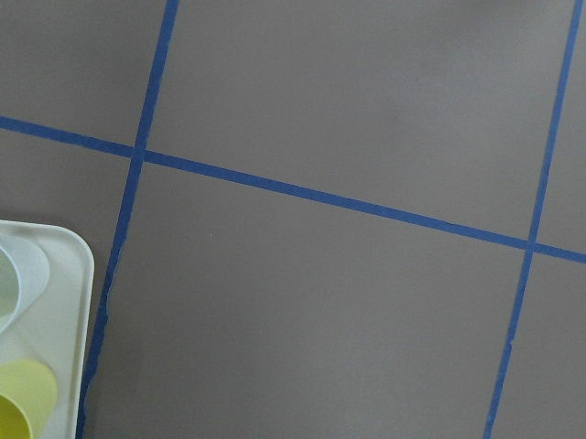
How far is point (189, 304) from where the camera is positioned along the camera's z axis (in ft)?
1.261

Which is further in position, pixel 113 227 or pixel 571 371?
pixel 571 371

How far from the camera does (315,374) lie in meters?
0.409

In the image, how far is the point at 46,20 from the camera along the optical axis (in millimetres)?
353

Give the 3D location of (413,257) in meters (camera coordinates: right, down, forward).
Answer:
(0.119, 0.035, 0.423)

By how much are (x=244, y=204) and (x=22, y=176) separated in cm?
18.7

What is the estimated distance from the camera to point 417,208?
16.61 inches

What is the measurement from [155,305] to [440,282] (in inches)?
10.89

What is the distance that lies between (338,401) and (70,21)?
0.418 meters

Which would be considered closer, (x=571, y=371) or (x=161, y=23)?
(x=161, y=23)

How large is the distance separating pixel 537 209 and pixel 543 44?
173 millimetres

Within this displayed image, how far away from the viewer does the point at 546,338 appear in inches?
17.92

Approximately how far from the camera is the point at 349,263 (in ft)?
1.349

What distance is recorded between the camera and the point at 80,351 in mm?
362

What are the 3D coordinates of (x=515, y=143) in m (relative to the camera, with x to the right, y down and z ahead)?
(0.229, -0.082, 0.439)

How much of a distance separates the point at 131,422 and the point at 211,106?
0.291 m

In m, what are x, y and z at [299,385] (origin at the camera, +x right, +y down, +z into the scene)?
(0.006, 0.156, 0.406)

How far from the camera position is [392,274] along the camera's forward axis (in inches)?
16.52

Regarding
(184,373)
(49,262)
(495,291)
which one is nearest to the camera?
(49,262)

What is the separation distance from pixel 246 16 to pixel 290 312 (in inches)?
10.83

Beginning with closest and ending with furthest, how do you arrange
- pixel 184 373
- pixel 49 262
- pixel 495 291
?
pixel 49 262
pixel 184 373
pixel 495 291

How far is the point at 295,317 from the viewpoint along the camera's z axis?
40.3 centimetres

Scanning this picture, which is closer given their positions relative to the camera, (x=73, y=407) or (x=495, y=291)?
(x=73, y=407)
